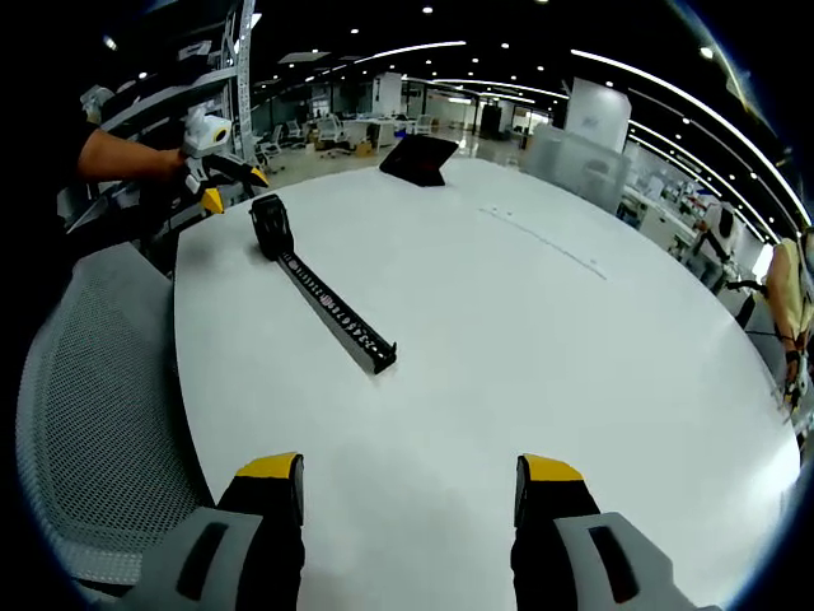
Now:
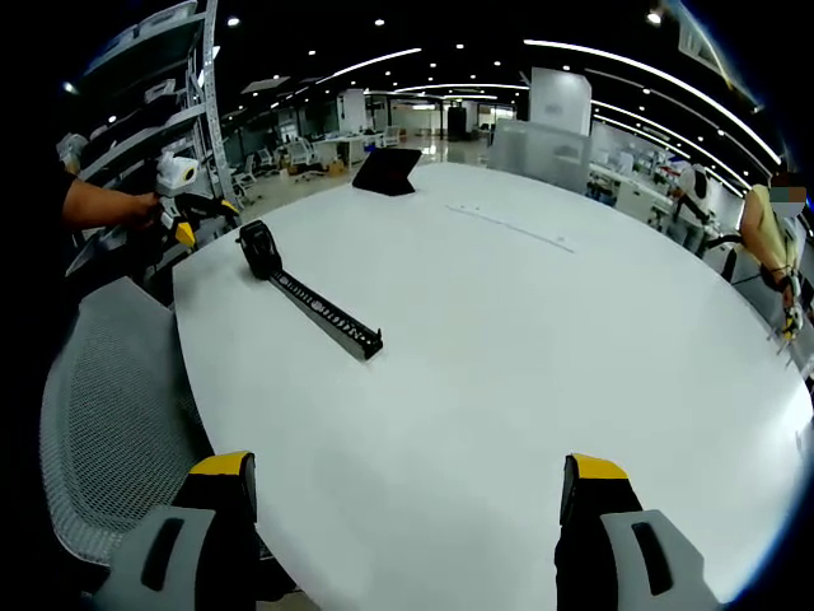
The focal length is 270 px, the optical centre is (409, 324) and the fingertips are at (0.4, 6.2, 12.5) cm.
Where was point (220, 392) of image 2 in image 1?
[211, 385]
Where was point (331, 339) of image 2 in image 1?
[338, 342]
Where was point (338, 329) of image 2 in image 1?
[348, 333]
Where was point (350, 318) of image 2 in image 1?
[362, 323]
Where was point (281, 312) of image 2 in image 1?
[287, 300]
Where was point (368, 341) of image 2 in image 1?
[380, 354]
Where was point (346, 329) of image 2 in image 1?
[356, 334]
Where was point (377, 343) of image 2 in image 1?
[390, 357]
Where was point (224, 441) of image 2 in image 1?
[211, 443]
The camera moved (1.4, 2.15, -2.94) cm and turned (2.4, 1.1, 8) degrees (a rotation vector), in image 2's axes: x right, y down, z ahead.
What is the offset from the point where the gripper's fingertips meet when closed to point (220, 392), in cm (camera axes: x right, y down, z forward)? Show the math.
Same point in image 1: (211, 385)
Lens distortion: too large to triangulate
Depth ≈ 23.2 cm
Right of the camera ≈ -20.3 cm
Down from the camera ≈ 7.4 cm
Offset = (right, down, depth) - fingertips = (-20.3, 7.4, 23.2) - (0.4, 6.2, 12.5) = (-20.7, 1.2, 10.7) cm
Would the fingertips close on that exact spot? no
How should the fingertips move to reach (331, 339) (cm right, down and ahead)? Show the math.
Same point in image 1: (338, 342)
Lens distortion: small
With the camera's turn undone = (338, 342) rotated by (-2.4, -1.1, -8) degrees = (336, 364)
Shift in y = 364 - 339 = 25 px
Pixels from centre = 364 - 324 = 40 px
Depth = (focal length × move down - pixels from centre × move ahead) / shift = (270 × 2.15 - 40 × (-2.94)) / 25 = (580.5 - (-117.6)) / 25 = 698.1 / 25 = 27.9 cm
Right of the camera ≈ -8.3 cm
Down from the camera ≈ 1.6 cm
Offset = (right, down, depth) - fingertips = (-8.3, 1.6, 27.9) - (0.4, 6.2, 12.5) = (-8.7, -4.6, 15.4) cm
Would the fingertips close on that exact spot? no
